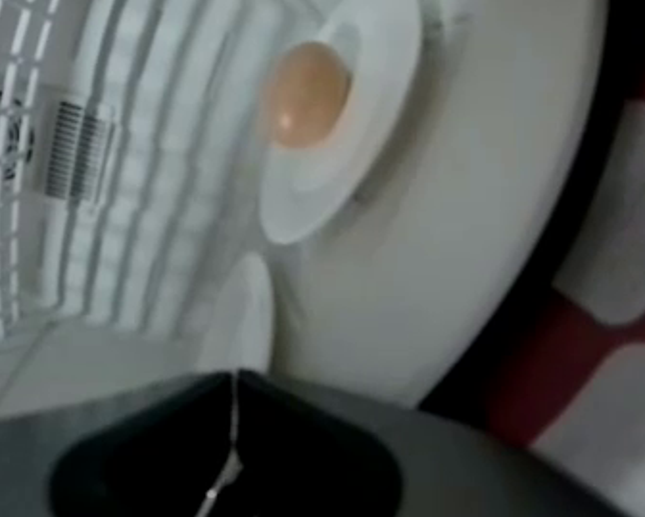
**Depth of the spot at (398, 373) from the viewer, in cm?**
8.7 centimeters

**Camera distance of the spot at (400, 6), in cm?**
9.4 centimeters

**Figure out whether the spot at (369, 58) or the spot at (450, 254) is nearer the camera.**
the spot at (450, 254)

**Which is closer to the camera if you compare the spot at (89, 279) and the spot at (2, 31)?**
the spot at (2, 31)

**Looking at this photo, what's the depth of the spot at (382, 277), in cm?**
10.0 centimeters

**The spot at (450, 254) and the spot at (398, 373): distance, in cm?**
3.7 centimeters

